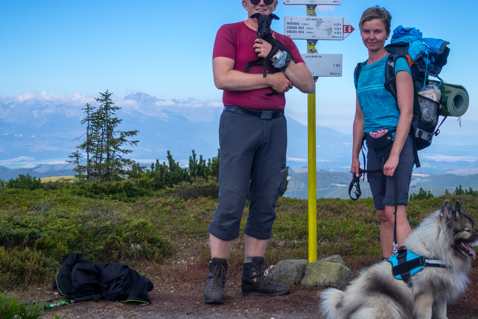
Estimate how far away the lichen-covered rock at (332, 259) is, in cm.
531.6
